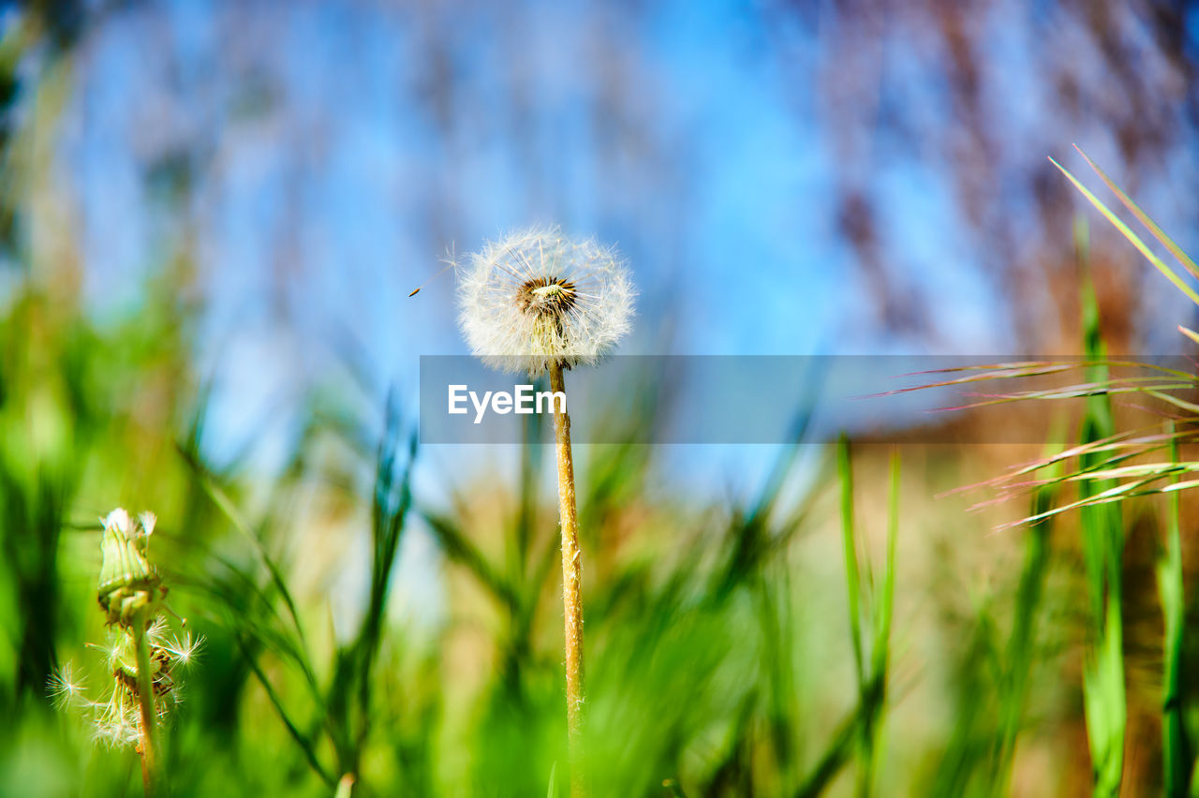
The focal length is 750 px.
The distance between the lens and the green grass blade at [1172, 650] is 17.0cm.
